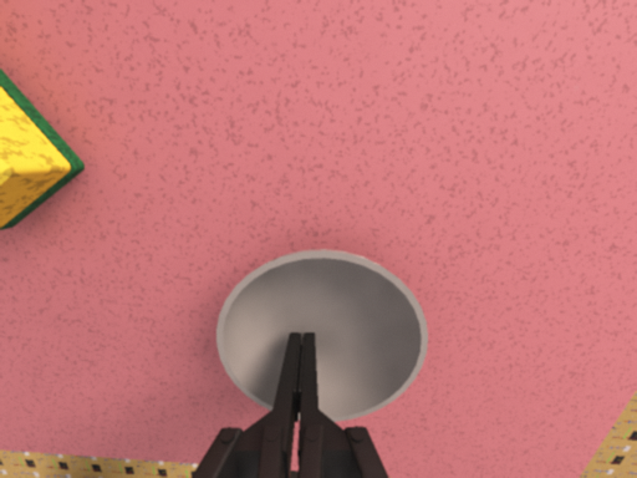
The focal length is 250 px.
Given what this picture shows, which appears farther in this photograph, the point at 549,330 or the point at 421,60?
the point at 549,330

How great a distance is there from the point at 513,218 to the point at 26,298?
26.2 cm

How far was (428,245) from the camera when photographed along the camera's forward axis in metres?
0.128

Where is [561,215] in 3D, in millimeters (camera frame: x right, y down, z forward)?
(116, -11, 121)

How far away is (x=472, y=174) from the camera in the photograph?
116 mm

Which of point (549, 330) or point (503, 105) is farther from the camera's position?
point (549, 330)

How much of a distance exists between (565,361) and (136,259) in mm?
250

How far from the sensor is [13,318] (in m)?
0.148

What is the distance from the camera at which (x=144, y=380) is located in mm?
162

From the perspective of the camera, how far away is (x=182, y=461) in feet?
0.616

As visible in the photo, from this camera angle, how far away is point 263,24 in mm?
99

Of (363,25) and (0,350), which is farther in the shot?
(0,350)

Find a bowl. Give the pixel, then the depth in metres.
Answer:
[344, 323], 0.139 metres

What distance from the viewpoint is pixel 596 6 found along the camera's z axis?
0.095 meters

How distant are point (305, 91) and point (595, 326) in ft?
0.647

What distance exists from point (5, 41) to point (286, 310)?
6.48 inches

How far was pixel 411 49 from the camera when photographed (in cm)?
10.0

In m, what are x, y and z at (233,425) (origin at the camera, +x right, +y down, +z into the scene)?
(-0.058, 0.127, 0.174)
